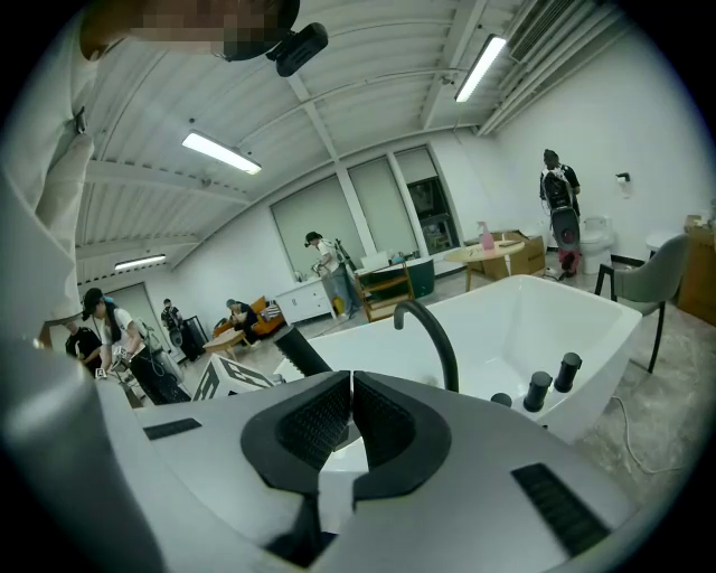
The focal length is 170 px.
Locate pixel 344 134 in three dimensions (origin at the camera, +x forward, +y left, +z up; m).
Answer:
(2.142, 0.192, 2.390)

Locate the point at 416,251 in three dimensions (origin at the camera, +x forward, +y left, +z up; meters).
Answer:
(2.999, -1.121, 0.647)

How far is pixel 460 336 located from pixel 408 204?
2.584m

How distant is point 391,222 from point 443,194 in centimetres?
118.2

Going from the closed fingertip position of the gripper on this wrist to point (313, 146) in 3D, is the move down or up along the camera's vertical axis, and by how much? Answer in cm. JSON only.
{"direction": "up", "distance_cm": 226.7}

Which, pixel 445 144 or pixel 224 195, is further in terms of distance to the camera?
pixel 445 144

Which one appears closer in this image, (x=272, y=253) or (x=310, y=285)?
(x=310, y=285)

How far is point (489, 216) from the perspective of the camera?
2.540 m

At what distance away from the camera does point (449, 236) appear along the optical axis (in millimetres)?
2946

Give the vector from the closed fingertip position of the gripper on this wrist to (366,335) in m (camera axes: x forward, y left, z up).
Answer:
(0.812, -0.064, -0.220)

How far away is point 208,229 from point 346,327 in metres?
3.681

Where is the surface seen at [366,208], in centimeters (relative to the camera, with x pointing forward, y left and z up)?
(290.3, -18.5, 140.4)

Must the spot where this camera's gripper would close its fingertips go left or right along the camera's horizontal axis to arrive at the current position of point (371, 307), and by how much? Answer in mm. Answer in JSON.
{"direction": "right", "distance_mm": 228}

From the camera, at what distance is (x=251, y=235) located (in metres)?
3.080

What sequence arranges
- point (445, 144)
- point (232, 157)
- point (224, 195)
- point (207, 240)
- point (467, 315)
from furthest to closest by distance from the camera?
point (207, 240) → point (445, 144) → point (224, 195) → point (232, 157) → point (467, 315)

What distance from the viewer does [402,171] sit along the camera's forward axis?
2.728 metres

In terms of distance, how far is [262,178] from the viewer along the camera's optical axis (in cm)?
247.1

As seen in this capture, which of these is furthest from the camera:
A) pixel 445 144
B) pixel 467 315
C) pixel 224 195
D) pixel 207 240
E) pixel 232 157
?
pixel 207 240

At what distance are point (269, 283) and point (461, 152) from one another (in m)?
4.585

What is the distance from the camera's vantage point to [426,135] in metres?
2.402

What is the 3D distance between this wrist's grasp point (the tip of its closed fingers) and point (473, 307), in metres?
0.969

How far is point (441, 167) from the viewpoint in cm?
249.9

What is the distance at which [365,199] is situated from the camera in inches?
113.01

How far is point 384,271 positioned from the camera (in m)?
2.294

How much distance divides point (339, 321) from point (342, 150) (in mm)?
2883

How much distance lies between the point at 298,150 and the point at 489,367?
338.8 centimetres
